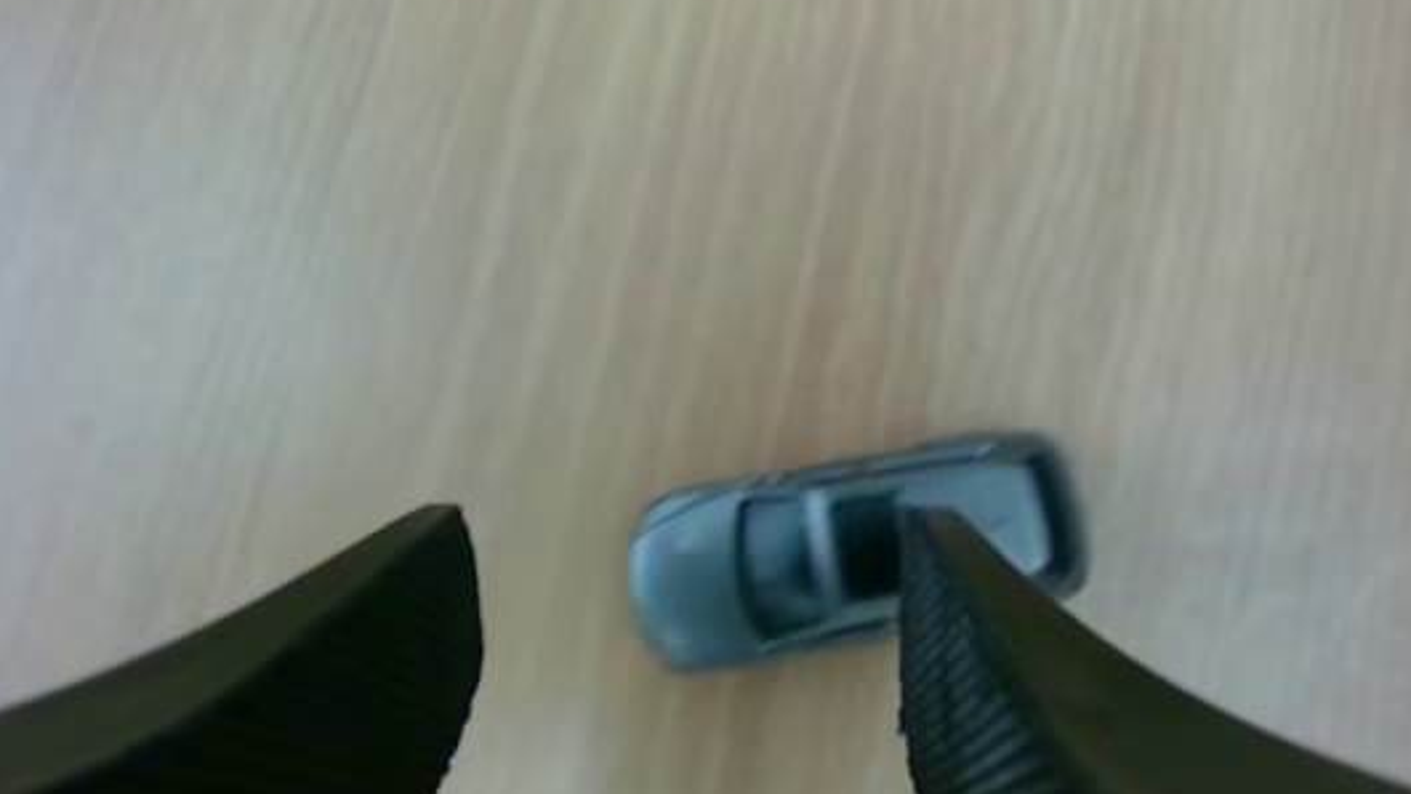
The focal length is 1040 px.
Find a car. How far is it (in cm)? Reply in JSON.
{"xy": [749, 568], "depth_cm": 15.4}
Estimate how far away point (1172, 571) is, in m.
0.162
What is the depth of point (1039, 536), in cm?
15.4
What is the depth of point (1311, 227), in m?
0.170
